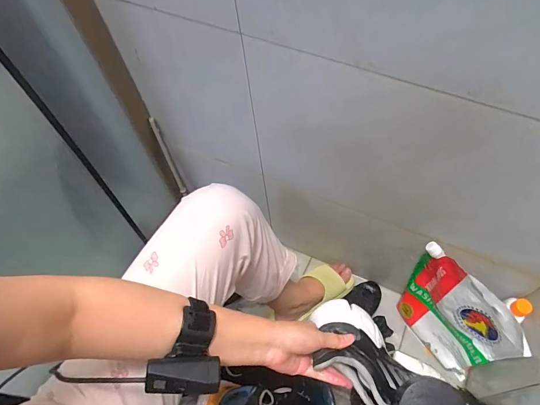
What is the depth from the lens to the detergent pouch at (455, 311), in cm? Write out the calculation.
Edges: (425, 248), (531, 355)
True span across the view: about 32.1 cm
Span in the image = sqrt((531 - 425)^2 + (355 - 248)^2) = 151 px
Focal length: about 340 px
Depth = focal length * true span / span in the image = 340 * 32.1 / 151 = 72.3 cm
